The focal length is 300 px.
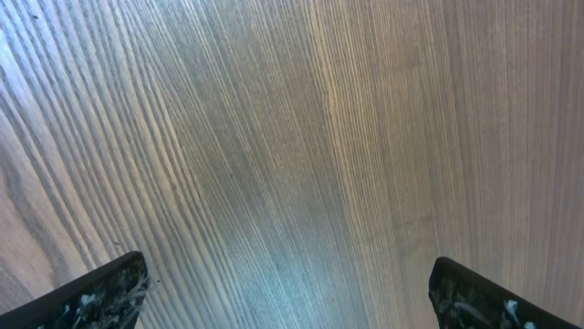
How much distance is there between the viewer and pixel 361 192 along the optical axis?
294 mm

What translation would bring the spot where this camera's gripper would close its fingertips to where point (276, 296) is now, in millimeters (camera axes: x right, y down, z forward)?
(-15, 100, 206)

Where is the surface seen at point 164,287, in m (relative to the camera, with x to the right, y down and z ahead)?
(-0.114, 0.109, 0.262)

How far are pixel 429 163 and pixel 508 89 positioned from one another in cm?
11.7

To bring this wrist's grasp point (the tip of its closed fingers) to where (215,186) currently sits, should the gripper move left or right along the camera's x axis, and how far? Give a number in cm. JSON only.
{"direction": "left", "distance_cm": 6.3}

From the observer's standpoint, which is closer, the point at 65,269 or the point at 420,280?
the point at 65,269

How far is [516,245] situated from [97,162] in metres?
0.493

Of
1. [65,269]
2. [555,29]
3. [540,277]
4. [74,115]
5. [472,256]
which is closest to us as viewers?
[74,115]

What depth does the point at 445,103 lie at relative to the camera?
0.293 m

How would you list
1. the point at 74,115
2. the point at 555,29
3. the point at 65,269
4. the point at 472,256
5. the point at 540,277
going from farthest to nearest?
the point at 540,277 > the point at 472,256 > the point at 555,29 > the point at 65,269 > the point at 74,115

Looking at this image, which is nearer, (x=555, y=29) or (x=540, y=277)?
(x=555, y=29)

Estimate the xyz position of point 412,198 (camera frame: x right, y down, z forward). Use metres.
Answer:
(0.129, 0.036, 0.316)

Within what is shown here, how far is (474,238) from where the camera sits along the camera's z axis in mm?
365

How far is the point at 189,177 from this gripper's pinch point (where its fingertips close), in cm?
16.8

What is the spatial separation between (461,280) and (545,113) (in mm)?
368

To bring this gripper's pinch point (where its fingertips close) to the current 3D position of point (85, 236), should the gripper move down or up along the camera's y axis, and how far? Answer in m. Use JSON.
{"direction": "down", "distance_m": 0.022}

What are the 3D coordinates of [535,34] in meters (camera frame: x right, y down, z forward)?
(0.249, -0.134, 0.301)

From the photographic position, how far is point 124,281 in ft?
0.271

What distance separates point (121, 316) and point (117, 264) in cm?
1.6

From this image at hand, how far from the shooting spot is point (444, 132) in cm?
30.3

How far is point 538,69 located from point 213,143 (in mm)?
349

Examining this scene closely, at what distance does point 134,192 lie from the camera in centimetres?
23.1

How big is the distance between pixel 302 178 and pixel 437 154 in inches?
5.89

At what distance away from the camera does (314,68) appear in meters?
0.244

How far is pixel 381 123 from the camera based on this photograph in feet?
0.911

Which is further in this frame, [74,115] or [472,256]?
[472,256]

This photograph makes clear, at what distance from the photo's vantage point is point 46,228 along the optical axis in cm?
22.0
